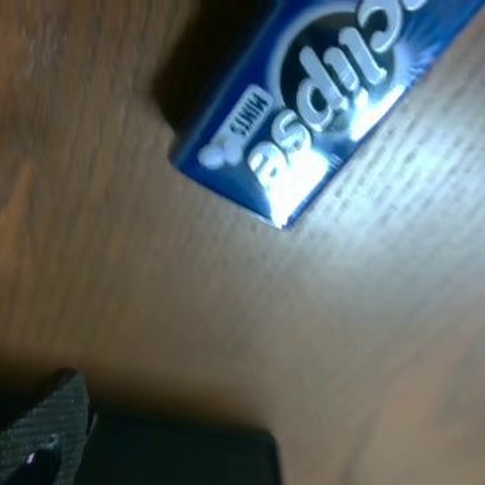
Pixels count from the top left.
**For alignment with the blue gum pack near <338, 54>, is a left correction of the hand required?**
Nope.

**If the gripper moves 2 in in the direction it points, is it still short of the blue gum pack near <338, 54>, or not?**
Nope.

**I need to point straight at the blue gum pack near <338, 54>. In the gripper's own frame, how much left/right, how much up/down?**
Right 0.5 in, then up 2.7 in.

